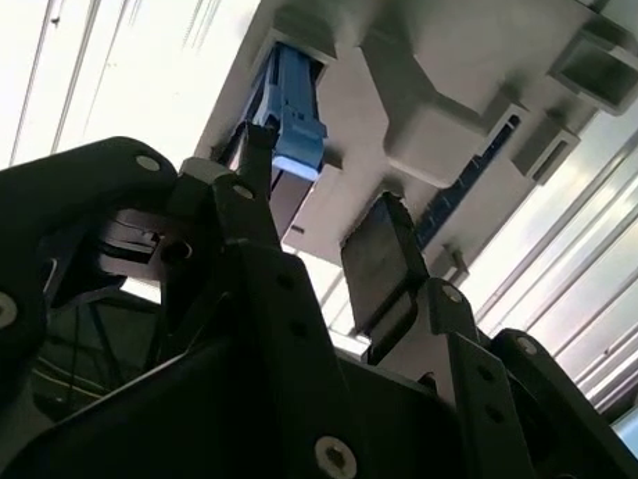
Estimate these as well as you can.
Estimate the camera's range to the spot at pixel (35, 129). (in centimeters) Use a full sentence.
The spot at pixel (35, 129) lies at roughly 34.6 cm from the camera.
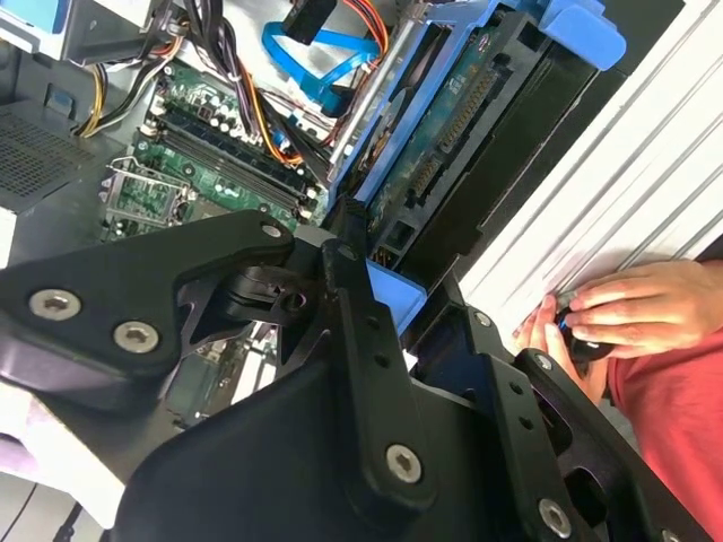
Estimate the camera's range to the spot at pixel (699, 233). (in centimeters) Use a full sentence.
The spot at pixel (699, 233) lies at roughly 45.4 cm from the camera.
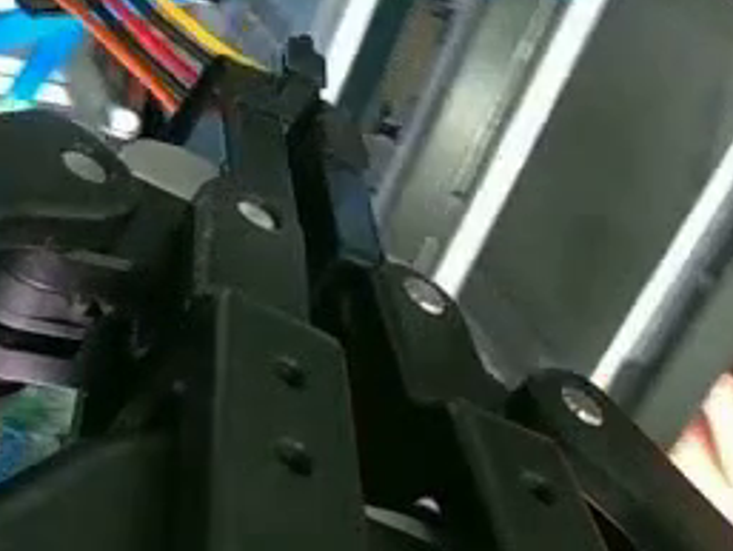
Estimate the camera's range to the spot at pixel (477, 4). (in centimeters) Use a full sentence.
The spot at pixel (477, 4) lies at roughly 19.6 cm from the camera.
